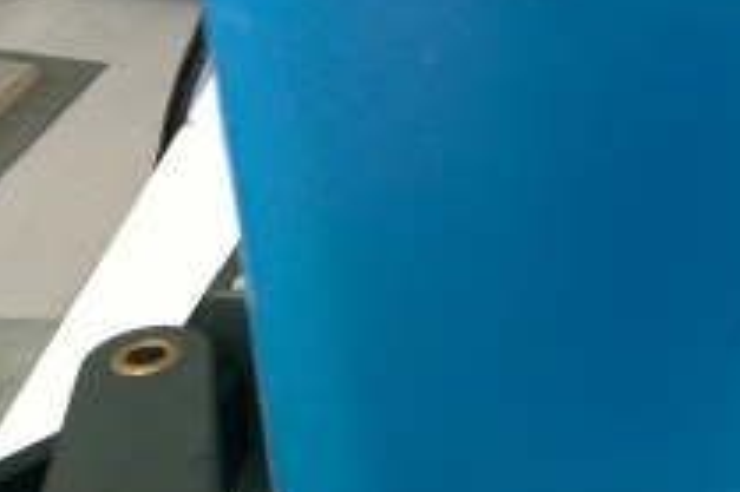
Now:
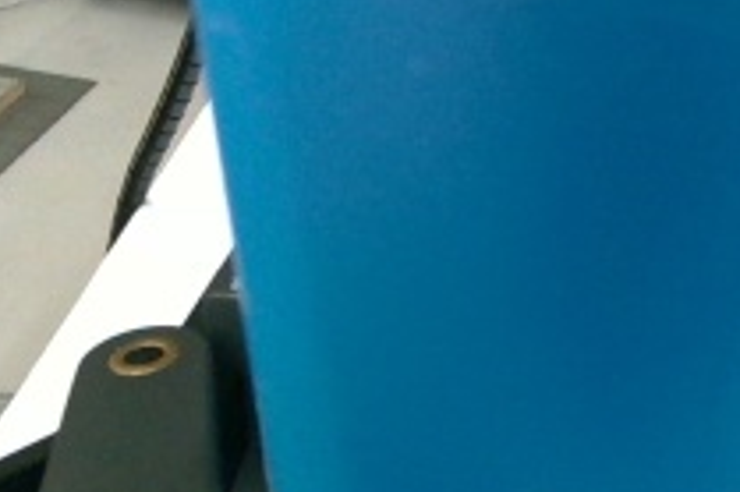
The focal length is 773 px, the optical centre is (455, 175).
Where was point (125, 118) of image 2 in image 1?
[138, 97]
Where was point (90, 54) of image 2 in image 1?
[99, 38]
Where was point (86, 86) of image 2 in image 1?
[98, 69]
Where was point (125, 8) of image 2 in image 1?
out of view
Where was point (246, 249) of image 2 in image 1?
on the gripper
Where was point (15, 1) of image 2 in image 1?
out of view
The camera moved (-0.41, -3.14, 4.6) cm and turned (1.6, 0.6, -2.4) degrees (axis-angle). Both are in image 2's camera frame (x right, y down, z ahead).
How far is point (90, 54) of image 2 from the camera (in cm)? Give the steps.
Match in image 1: (99, 38)
Lens distortion: small
Without the rotation = (99, 38) rotated by (-1.6, -0.6, 2.4) degrees = (97, 45)
Parallax in y = 45 - 54 = -9 px, too small to triangulate
Estimated depth ≈ 189.5 cm
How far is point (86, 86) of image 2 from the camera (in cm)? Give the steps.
Match in image 1: (98, 69)
Lens distortion: small
Without the rotation = (98, 69) rotated by (-1.6, -0.6, 2.4) degrees = (94, 75)
Parallax in y = 75 - 86 = -11 px
Pixels from centre = 75 - 175 = -100 px
Depth = (focal length · move down - pixels from centre · move ahead) / parallax = (773 · (-3.14) - (-100) · 4.6) / (-11) = (-2427.22 - (-460)) / (-11) = -1967.22 / (-11) = 178.8 cm
